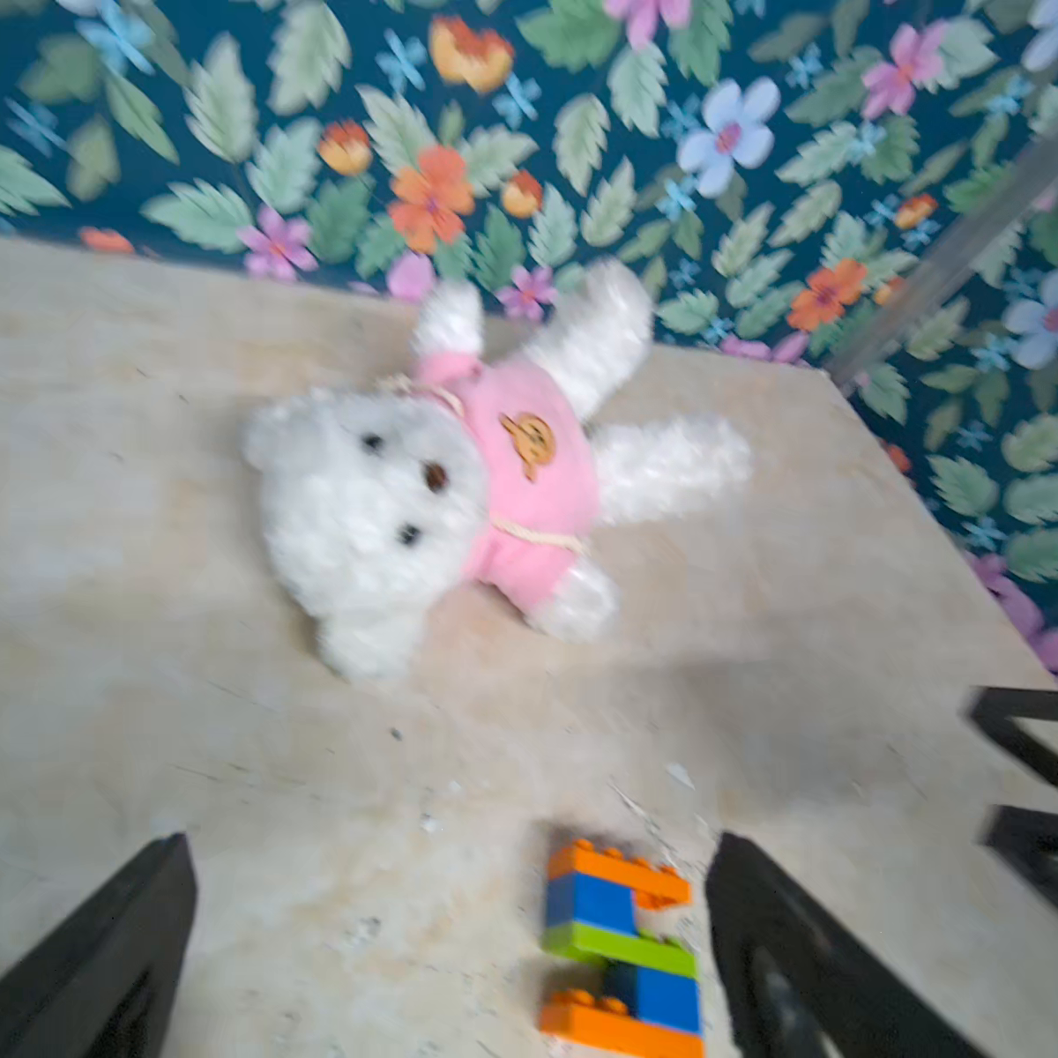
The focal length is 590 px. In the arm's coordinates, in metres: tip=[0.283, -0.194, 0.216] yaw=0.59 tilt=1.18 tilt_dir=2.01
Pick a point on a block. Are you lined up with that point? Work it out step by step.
Block: at (622, 949)
Spot straight below the gripper: (287, 978)
Offset right in the picture ≈ 0.143 m
Offset up in the picture ≈ 0.011 m
Picture right, in the arm's axes = (cos(yaw), sin(yaw)) = (cos(0.59), sin(0.59)) = (0.831, 0.556)
Picture up, in the arm's axes = (-sin(yaw), cos(yaw)) = (-0.556, 0.831)
Move = offset right * picture right + offset up * picture up = 0.143 * (0.831, 0.556) + 0.011 * (-0.556, 0.831) = (0.113, 0.089) m
Goal = tip + move = (0.283, -0.194) + (0.113, 0.089) = (0.396, -0.105) m
Length of the move = sqrt(0.113^2 + 0.089^2) = 0.144 m
Lined up (within 0.02 m)? 0.144 >= 0.02, so no
